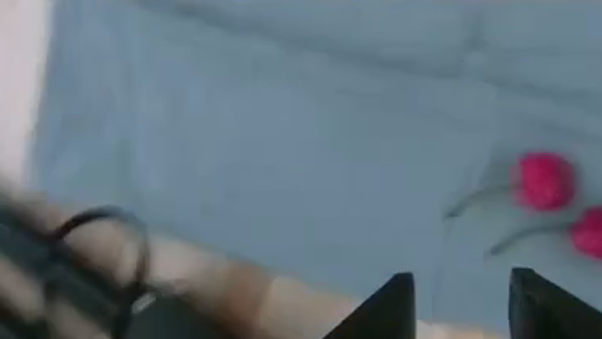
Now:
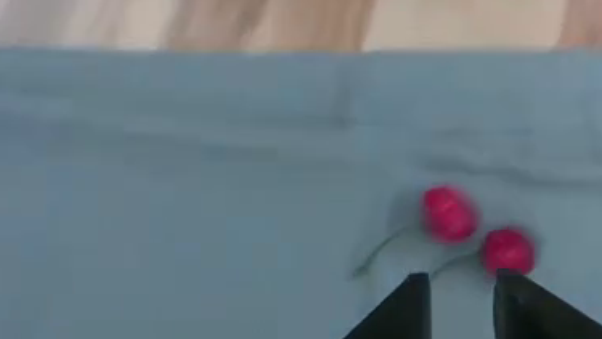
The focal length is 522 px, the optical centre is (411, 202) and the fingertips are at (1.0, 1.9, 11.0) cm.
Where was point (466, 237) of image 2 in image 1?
[556, 209]
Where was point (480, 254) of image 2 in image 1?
[570, 228]
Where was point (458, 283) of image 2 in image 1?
[543, 250]
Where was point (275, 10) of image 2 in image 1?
out of view
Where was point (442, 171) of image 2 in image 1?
[553, 137]
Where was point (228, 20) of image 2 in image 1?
out of view
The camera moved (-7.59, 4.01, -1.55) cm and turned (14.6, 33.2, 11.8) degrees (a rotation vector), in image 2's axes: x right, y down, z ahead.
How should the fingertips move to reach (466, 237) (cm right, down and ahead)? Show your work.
In image 1: (556, 209)
Lens distortion: small
Without the rotation = (556, 209) rotated by (-14.6, -33.2, -11.8) degrees = (258, 350)
Shift in x = 258 - 466 = -208 px
Pixels from centre = 258 - 411 = -153 px
Depth = (focal length · move right - pixels from centre · move ahead) / shift = (522 · (-7.59) - (-153) · (-1.55)) / (-208) = (-3961.98 - 237.15) / (-208) = -4199.13 / (-208) = 20.2 cm
Right of the camera = (x - centre x) · depth / focal length = (466 - 411) · 20.2 / 522 = 2.1 cm
Down from the camera = (y - centre y) · depth / focal length = (237 - 202) · 20.2 / 522 = 1.4 cm
From the fingertips = (right, down, depth) - fingertips = (2.1, 1.4, 20.2) - (1.0, 1.9, 11.0) = (1.1, -0.5, 9.2) cm
Would the fingertips close on that exact spot? no
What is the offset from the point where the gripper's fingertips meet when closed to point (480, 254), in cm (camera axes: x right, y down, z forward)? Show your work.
In image 1: (570, 228)
Lens distortion: small
Without the rotation = (570, 228) rotated by (-14.6, -33.2, -11.8) degrees = (276, 366)
Shift in x = 276 - 480 = -204 px
Pixels from centre = 276 - 411 = -135 px
Depth = (focal length · move right - pixels from centre · move ahead) / shift = (522 · (-7.59) - (-135) · (-1.55)) / (-204) = (-3961.98 - 209.25) / (-204) = -4171.23 / (-204) = 20.4 cm
Right of the camera = (x - centre x) · depth / focal length = (480 - 411) · 20.4 / 522 = 2.7 cm
Down from the camera = (y - centre y) · depth / focal length = (254 - 202) · 20.4 / 522 = 2.0 cm
From the fingertips = (right, down, depth) - fingertips = (2.7, 2.0, 20.4) - (1.0, 1.9, 11.0) = (1.7, 0.1, 9.4) cm
Would the fingertips close on that exact spot? no
